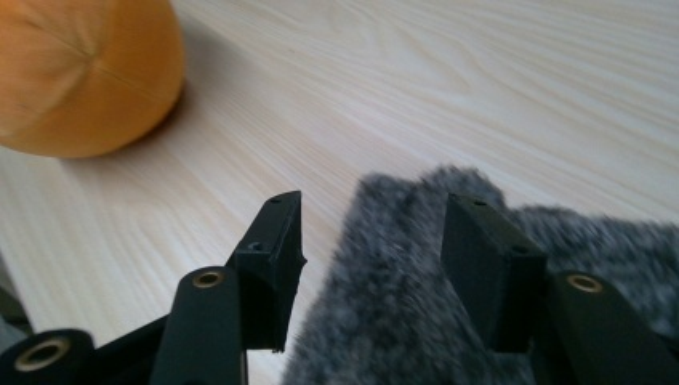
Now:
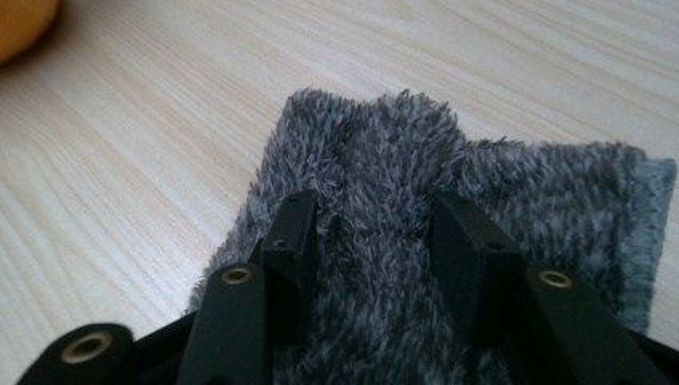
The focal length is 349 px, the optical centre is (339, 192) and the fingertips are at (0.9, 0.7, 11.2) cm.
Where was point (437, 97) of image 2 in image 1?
[496, 165]
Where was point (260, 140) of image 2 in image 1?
[343, 204]
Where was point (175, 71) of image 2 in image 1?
[270, 141]
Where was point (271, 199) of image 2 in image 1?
[351, 263]
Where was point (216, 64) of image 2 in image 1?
[304, 136]
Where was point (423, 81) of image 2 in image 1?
[482, 150]
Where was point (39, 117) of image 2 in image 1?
[167, 181]
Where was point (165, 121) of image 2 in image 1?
[264, 185]
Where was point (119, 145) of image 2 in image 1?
[229, 205]
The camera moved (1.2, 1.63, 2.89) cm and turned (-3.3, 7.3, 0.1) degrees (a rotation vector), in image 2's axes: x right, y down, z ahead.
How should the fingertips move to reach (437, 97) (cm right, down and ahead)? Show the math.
In image 1: (496, 165)
Lens distortion: small
With the camera's turn undone = (496, 165) rotated by (3.3, -7.3, -0.1) degrees = (446, 146)
Shift in y = 146 − 97 = 49 px
Pixels from centre = 146 − 192 = -46 px
Depth = (focal length × move down − pixels from centre × move ahead) / shift = (349 × 1.63 − (-46) × 2.89) / 49 = (568.87 − (-132.94)) / 49 = 701.81 / 49 = 14.3 cm
Right of the camera = (x − centre x) × depth / focal length = (437 − 339) × 14.3 / 349 = 4.0 cm
Down from the camera = (y − centre y) × depth / focal length = (97 − 192) × 14.3 / 349 = -3.9 cm
Offset = (right, down, depth) − fingertips = (4.0, -3.9, 14.3) − (0.9, 0.7, 11.2) = (3.1, -4.6, 3.1) cm
Between the fingers? no
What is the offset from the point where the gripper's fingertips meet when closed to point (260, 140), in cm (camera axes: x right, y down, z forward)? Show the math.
In image 1: (343, 204)
Lens distortion: small
With the camera's turn undone = (343, 204) rotated by (3.3, -7.3, -0.1) degrees = (298, 184)
Shift in y = 184 − 140 = 44 px
Pixels from centre = 184 − 192 = -8 px
Depth = (focal length × move down − pixels from centre × move ahead) / shift = (349 × 1.63 − (-8) × 2.89) / 44 = (568.87 − (-23.12)) / 44 = 591.99 / 44 = 13.5 cm
Right of the camera = (x − centre x) × depth / focal length = (260 − 339) × 13.5 / 349 = -3.1 cm
Down from the camera = (y − centre y) × depth / focal length = (140 − 192) × 13.5 / 349 = -2.0 cm
Offset = (right, down, depth) − fingertips = (-3.1, -2.0, 13.5) − (0.9, 0.7, 11.2) = (-4.0, -2.7, 2.3) cm
Between the fingers? no
